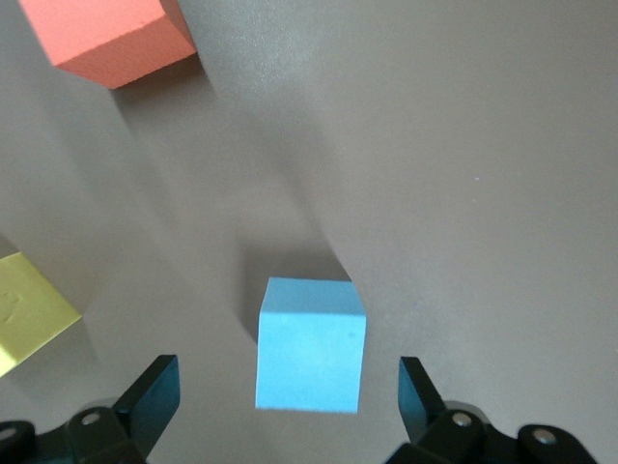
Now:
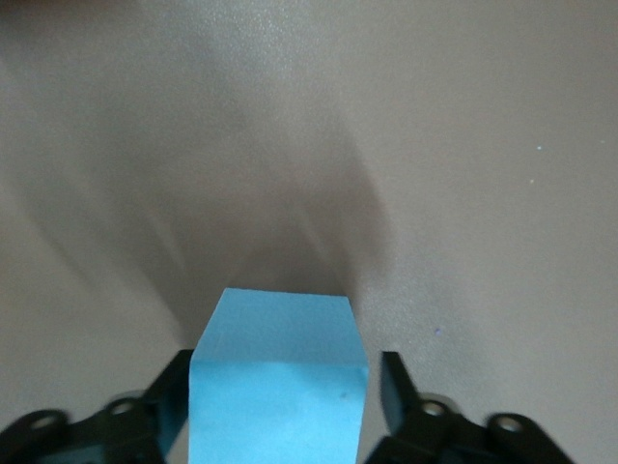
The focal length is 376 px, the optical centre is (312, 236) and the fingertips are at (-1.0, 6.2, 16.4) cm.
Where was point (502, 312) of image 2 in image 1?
[460, 291]
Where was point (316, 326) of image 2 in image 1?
[332, 297]
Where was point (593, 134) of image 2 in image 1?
[512, 169]
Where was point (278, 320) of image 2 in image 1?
[308, 294]
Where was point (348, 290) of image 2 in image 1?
[352, 277]
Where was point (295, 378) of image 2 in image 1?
[322, 324]
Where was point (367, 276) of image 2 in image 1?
[365, 268]
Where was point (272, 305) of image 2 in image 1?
[303, 286]
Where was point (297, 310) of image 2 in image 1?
[320, 289]
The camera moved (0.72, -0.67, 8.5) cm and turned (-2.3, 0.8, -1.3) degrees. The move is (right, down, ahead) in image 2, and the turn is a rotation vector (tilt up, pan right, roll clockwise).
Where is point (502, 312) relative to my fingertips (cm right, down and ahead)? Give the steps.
In image 1: (460, 291)
Lens distortion: small
With the camera's turn undone = (460, 291) rotated by (2.3, -0.8, 1.3) degrees = (452, 279)
Parallax in x = 452 − 502 = -50 px
Pixels from centre = 452 − 312 = 140 px
Depth = (focal length × move right − pixels from centre × move ahead) ÷ parallax = (376 × 0.72 − 140 × 8.5) ÷ (-50) = (270.72 − 1190) ÷ (-50) = -919.28 ÷ (-50) = 18.4 cm
Right of the camera = (x − centre x) × depth ÷ focal length = (502 − 312) × 18.4 ÷ 376 = 9.3 cm
Down from the camera = (y − centre y) × depth ÷ focal length = (312 − 236) × 18.4 ÷ 376 = 3.7 cm
From the fingertips = (right, down, depth) − fingertips = (9.3, 3.7, 18.4) − (-1.0, 6.2, 16.4) = (10.3, -2.5, 2.0) cm
Would the fingertips close on that exact spot? no
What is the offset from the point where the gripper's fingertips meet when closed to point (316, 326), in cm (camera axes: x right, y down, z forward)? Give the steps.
In image 1: (332, 297)
Lens distortion: small
With the camera's turn undone = (332, 297) rotated by (2.3, -0.8, 1.3) degrees = (325, 282)
Parallax in y = 282 − 326 = -44 px
Pixels from centre = 282 − 236 = 46 px
Depth = (focal length × move down − pixels from centre × move ahead) ÷ parallax = (376 × (-0.67) − 46 × 8.5) ÷ (-44) = (-251.92 − 391) ÷ (-44) = -642.92 ÷ (-44) = 14.6 cm
Right of the camera = (x − centre x) × depth ÷ focal length = (316 − 312) × 14.6 ÷ 376 = 0.2 cm
Down from the camera = (y − centre y) × depth ÷ focal length = (326 − 236) × 14.6 ÷ 376 = 3.5 cm
From the fingertips = (right, down, depth) − fingertips = (0.2, 3.5, 14.6) − (-1.0, 6.2, 16.4) = (1.2, -2.7, -1.8) cm
Would the fingertips close on that exact spot? no
